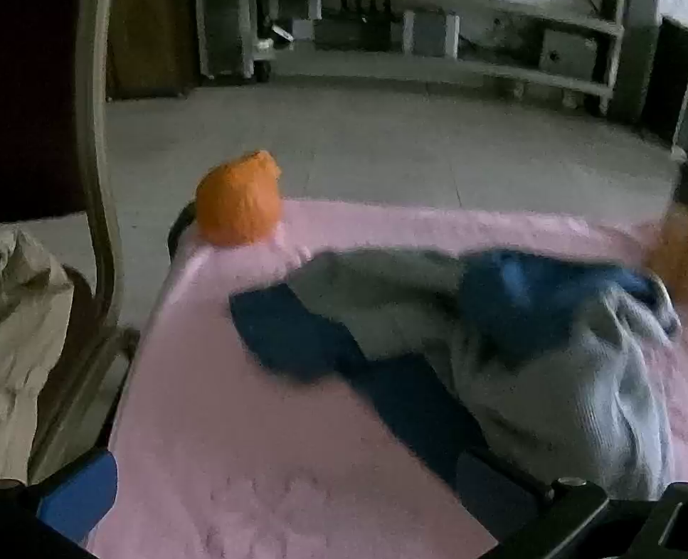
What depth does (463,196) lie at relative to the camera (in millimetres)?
1541

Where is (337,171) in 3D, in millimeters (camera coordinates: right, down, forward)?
(-17, -333, 1620)

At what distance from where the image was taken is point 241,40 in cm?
210.9

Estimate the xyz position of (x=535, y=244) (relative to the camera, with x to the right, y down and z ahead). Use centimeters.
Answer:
(23.5, -4.6, 62.2)

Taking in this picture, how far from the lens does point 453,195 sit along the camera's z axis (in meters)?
1.549

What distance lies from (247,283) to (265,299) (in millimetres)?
53

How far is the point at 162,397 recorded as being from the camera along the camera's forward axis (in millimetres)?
411

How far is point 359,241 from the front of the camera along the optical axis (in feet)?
1.981

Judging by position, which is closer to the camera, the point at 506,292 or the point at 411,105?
the point at 506,292

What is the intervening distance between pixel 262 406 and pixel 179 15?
81.63 inches

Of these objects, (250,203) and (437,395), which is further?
(250,203)

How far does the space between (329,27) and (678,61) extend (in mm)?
1565

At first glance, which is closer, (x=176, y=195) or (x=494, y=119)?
(x=176, y=195)

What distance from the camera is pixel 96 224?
1.584 ft

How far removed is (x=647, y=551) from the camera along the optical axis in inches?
2.55

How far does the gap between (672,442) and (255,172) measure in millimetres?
495

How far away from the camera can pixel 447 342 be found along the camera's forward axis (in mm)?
428

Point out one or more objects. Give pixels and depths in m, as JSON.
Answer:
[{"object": "pink cloth", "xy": [259, 465], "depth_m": 0.367}]
